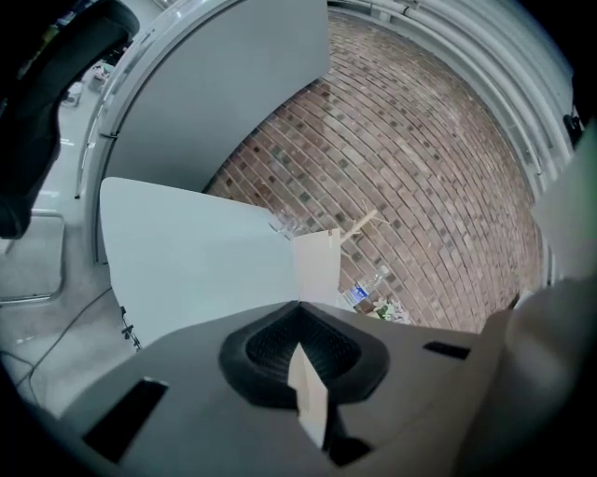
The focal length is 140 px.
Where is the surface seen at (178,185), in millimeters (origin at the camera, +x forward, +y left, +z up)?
(529, 564, 232)

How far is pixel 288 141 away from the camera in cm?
62.2

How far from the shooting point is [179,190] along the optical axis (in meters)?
0.242

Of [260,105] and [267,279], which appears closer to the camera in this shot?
[267,279]

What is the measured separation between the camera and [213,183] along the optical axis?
2.386 feet

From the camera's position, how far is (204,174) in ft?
1.976

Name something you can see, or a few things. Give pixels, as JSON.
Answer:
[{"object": "cover", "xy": [317, 265]}]

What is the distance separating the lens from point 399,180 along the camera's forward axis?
0.540 m

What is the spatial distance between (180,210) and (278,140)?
61.1cm

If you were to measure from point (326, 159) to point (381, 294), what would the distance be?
69.9 cm

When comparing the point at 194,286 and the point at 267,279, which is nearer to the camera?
the point at 194,286

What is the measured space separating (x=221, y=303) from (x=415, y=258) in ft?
2.519

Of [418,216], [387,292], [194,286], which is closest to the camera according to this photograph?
[194,286]

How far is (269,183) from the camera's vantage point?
0.662 m

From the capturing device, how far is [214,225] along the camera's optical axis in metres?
0.272

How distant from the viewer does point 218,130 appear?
1.511ft

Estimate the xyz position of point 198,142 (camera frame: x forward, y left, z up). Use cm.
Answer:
(43.5, 40.1, 37.3)

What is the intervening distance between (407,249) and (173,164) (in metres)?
1.081
